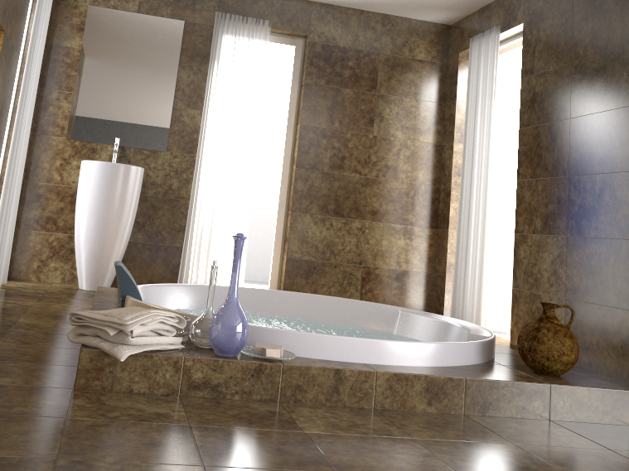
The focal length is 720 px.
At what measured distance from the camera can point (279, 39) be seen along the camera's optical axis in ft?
19.3

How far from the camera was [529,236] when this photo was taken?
15.9ft

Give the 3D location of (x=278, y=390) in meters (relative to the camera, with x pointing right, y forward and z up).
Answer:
(-0.12, 2.55, -0.50)

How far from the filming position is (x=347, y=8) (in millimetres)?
5916

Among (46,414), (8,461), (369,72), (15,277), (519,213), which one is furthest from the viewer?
(369,72)

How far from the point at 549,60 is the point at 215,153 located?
2.56m

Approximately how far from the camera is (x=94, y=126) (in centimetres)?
540

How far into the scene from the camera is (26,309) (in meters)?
3.90

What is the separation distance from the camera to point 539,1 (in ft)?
15.8

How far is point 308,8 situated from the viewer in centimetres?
582

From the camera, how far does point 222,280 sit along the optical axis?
5.67 metres

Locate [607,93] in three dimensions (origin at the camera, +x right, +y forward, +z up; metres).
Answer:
(1.67, 4.12, 0.81)

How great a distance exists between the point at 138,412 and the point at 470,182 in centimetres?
388

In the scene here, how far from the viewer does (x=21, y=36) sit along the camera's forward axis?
4083 millimetres

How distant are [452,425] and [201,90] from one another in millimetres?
3781

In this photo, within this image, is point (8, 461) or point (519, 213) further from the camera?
point (519, 213)

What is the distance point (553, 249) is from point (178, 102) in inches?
116

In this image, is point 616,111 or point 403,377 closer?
point 403,377

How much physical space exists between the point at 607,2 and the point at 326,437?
3.20 m

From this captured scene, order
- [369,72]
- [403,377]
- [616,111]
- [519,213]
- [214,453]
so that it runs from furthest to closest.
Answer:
1. [369,72]
2. [519,213]
3. [616,111]
4. [403,377]
5. [214,453]

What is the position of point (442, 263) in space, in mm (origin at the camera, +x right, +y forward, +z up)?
(1032, 6061, -210)

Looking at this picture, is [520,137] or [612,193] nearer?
[612,193]

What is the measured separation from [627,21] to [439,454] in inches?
113
